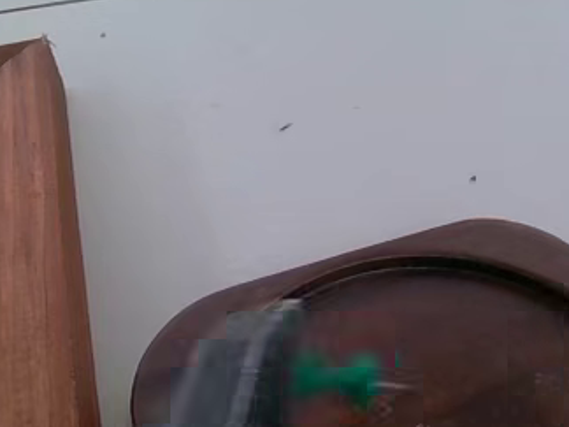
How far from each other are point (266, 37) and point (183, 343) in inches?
4.37

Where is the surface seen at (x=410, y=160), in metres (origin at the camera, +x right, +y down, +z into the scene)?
(0.031, -0.013, 0.170)

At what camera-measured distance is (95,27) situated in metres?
0.214

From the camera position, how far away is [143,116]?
7.23 inches

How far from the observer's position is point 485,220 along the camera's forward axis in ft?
0.495

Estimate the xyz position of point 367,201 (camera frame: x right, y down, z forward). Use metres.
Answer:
(0.020, -0.003, 0.161)

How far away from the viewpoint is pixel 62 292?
0.432ft

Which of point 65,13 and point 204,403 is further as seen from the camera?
point 65,13

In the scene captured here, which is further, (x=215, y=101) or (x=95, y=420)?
(x=215, y=101)

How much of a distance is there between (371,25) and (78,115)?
89 mm

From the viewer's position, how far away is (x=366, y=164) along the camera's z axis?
170 mm

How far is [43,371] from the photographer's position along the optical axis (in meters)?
0.121

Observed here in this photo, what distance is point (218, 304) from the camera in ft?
0.446

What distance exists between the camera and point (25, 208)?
0.148 m

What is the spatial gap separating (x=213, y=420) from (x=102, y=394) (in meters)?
0.069

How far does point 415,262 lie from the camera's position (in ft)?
0.451

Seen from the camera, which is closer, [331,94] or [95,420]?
[95,420]

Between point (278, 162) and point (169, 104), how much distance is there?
36 mm

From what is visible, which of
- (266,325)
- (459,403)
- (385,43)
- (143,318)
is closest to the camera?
(266,325)

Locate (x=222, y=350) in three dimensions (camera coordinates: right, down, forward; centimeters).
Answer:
(-0.7, 1.6, 8.1)

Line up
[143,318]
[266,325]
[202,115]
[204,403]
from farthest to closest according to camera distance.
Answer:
[202,115] → [143,318] → [266,325] → [204,403]

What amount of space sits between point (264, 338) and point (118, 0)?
0.168 m
